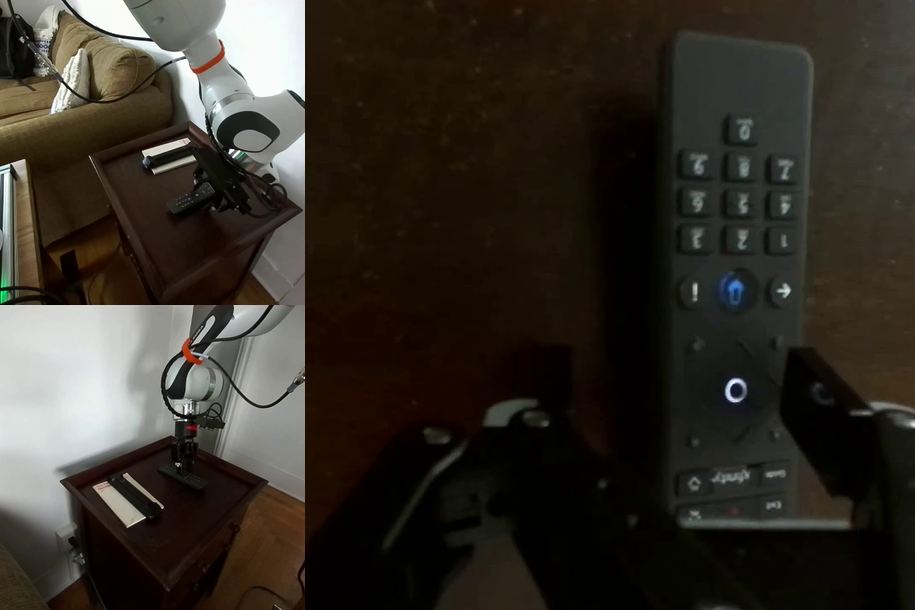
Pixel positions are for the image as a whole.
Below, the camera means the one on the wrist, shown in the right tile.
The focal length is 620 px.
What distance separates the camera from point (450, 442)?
0.366 feet

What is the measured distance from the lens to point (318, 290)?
0.15 m

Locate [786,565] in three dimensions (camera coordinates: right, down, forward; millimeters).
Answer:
(25, 37, 89)

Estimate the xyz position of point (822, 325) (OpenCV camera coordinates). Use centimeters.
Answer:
(6.9, 0.7, 21.0)

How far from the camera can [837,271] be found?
8.35 inches

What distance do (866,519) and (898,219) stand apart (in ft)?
0.47

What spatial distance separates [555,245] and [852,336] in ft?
0.35

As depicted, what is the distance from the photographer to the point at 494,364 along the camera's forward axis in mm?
167

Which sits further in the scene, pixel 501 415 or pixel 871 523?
pixel 501 415

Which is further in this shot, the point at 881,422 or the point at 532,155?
the point at 532,155

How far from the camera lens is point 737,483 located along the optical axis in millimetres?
171

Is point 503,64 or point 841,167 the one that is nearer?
point 503,64

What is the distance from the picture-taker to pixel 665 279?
6.36 inches

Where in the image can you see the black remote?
[737, 261]

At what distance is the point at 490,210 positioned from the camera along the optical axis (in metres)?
0.17

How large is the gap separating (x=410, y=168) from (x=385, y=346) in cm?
4.7

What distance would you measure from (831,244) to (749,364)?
0.06 meters

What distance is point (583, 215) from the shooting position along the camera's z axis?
177mm
